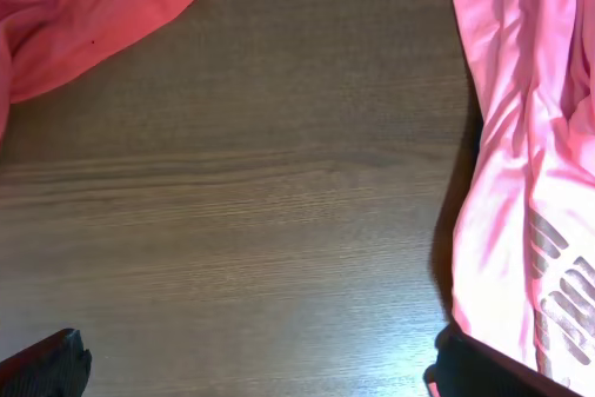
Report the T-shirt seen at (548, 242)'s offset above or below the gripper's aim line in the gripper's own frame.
down: 7 centimeters
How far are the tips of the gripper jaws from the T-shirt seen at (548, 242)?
30 centimeters
